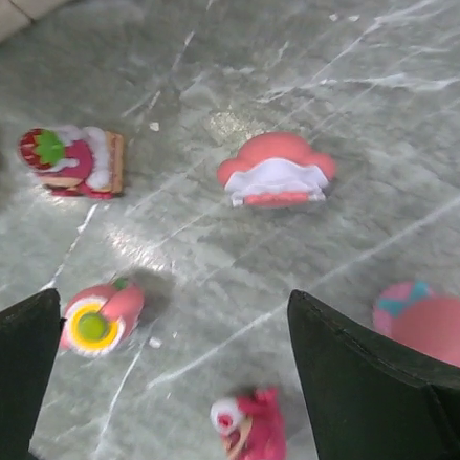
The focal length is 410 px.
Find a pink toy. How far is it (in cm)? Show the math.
Position in the image: (248, 423)
Opposite edges: (227, 454), (285, 439)
Span in the image = sqrt((285 - 227)^2 + (454 - 439)^2) = 60 px
Real span: about 3.4 cm
Depth = focal length * real span / span in the image = 410 * 3.4 / 60 = 23.2 cm
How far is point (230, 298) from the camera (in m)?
0.264
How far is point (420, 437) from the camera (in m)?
0.065
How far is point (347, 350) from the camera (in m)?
0.095
